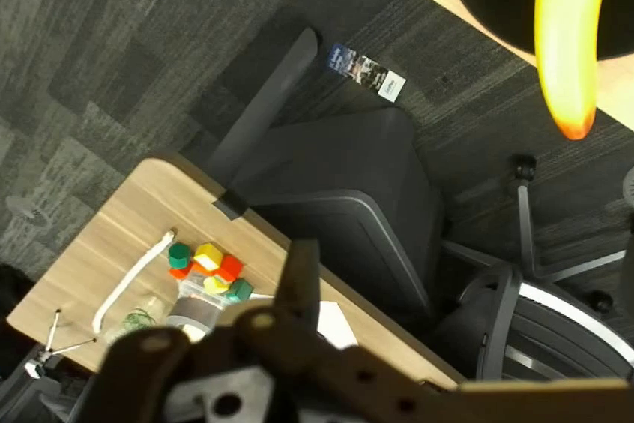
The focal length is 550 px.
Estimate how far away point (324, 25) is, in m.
1.45
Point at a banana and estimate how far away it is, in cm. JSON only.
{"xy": [573, 21], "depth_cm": 29.6}
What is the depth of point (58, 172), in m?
2.23
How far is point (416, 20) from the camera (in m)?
1.37
